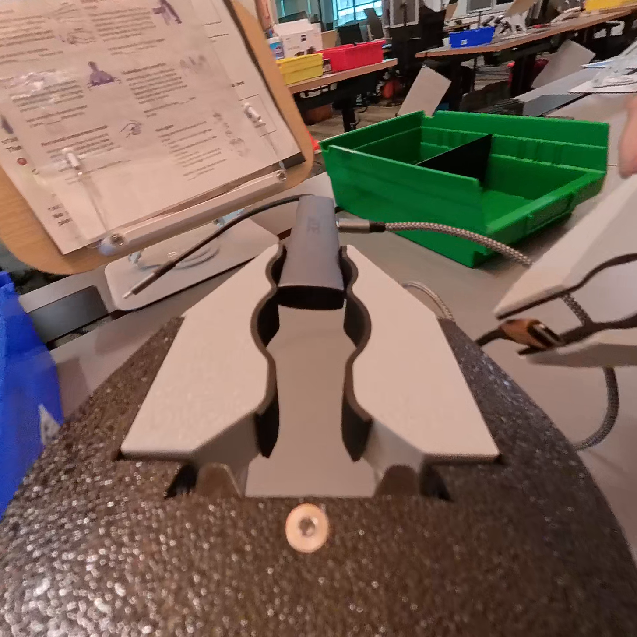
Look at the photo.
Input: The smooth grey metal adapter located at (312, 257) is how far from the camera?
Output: The depth is 13 cm.
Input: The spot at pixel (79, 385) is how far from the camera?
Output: The depth is 33 cm.
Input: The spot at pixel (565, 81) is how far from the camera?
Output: The depth is 107 cm.
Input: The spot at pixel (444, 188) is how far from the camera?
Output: The depth is 34 cm.
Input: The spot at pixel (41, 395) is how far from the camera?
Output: The depth is 27 cm.
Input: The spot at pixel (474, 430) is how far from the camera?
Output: The depth is 7 cm.
